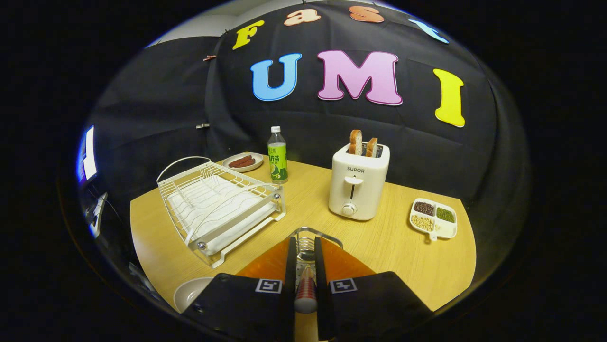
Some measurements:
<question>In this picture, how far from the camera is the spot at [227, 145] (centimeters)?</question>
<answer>Somewhere near 96.2 cm.</answer>
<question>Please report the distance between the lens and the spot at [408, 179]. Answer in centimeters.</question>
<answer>Close to 55.4 cm.</answer>
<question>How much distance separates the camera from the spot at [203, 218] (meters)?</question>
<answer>0.319 m.</answer>
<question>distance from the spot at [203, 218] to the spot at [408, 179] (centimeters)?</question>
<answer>Approximately 73.3 cm.</answer>
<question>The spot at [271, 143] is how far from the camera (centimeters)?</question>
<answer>Approximately 46.1 cm.</answer>
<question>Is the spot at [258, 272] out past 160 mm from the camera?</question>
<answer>Nope</answer>
